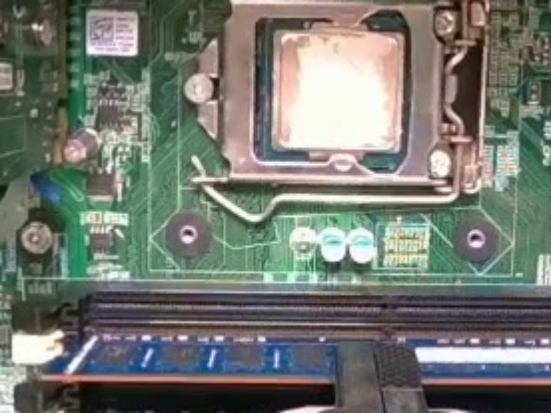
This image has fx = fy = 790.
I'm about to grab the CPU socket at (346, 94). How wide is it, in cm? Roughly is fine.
I'd put it at 5 cm.

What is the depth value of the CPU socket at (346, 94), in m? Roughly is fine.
Approximately 0.20 m.

